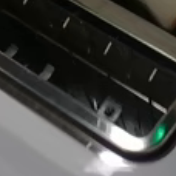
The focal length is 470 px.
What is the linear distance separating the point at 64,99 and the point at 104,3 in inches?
1.95

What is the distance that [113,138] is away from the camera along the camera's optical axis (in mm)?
180

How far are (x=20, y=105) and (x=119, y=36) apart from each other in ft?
0.175

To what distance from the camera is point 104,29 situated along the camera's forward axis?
21.6 centimetres

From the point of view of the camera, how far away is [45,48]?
0.262 meters

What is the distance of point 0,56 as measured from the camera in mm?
205

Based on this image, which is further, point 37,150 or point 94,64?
point 94,64

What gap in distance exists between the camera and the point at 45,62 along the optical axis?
0.907 feet

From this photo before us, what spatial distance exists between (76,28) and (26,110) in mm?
56

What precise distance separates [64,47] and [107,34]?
3.6 cm

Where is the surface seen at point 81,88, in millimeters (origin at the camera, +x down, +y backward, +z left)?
(0, -270, 4)

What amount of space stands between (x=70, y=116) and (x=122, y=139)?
0.024 m

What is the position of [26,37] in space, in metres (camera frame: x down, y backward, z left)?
(-0.028, -0.268, 0.034)

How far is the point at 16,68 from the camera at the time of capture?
0.662 ft

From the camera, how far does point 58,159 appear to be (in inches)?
7.12

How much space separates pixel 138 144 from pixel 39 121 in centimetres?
4.0

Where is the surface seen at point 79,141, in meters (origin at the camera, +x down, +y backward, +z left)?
(0.020, -0.182, 0.003)

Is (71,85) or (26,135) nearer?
(26,135)

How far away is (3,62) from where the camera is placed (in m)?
0.204

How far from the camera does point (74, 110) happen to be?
0.621 feet
